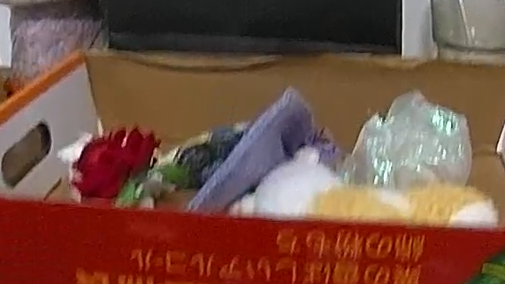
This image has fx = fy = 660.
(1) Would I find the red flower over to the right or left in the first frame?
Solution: left
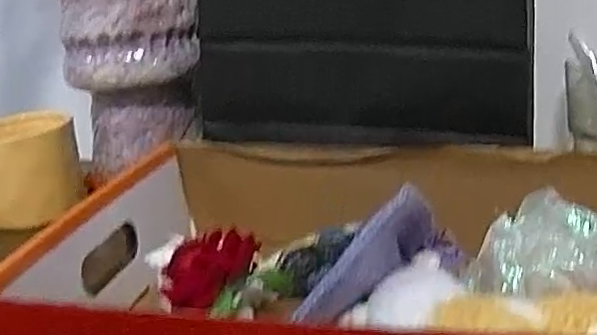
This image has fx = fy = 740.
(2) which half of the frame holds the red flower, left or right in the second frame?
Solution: left
